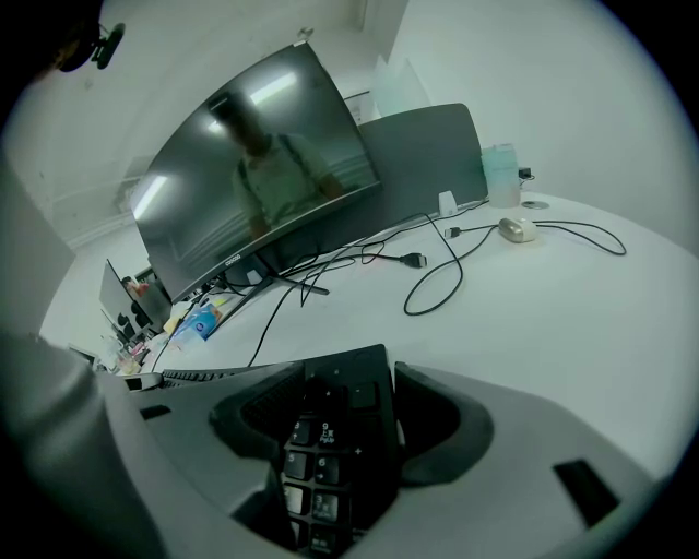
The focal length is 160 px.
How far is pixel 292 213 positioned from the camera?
9.95 inches

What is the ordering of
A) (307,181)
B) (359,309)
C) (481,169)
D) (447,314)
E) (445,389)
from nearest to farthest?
(445,389), (447,314), (359,309), (307,181), (481,169)

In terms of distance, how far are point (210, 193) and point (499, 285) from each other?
0.459 metres

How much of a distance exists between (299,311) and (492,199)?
47.3 cm

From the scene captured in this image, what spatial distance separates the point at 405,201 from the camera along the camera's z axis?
1.099 feet

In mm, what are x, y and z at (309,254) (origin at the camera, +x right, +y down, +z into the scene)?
(-97, -71, 411)

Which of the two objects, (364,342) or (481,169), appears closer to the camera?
(364,342)

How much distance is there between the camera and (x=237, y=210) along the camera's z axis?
9.85 inches

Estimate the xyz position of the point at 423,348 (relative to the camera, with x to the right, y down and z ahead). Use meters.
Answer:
(0.061, 0.053, 0.121)

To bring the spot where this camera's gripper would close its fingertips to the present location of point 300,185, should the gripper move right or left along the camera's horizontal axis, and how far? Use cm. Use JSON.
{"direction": "left", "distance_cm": 6.7}

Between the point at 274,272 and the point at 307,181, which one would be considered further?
the point at 274,272

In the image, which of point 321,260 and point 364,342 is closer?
point 364,342

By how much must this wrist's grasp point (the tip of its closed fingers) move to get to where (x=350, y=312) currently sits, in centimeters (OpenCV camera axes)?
(1.0, -1.7, 9.1)

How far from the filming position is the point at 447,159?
0.277 m

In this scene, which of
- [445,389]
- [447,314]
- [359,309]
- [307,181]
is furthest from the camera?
[307,181]

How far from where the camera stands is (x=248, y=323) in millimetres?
284

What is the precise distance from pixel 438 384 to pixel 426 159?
399 millimetres

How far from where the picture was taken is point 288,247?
0.402m

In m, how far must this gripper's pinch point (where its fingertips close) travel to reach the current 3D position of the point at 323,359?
0.018

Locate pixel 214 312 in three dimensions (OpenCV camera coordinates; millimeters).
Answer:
(-368, 83, 382)

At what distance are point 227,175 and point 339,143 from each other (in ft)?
0.665

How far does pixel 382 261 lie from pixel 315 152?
0.682 feet

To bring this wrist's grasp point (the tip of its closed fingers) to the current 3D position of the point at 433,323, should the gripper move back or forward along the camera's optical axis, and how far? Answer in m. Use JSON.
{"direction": "forward", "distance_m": 0.030}

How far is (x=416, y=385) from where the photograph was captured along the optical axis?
0.076 metres

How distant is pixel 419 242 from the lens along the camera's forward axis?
27.7 cm

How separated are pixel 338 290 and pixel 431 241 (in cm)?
18.1

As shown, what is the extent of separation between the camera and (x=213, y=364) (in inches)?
8.48
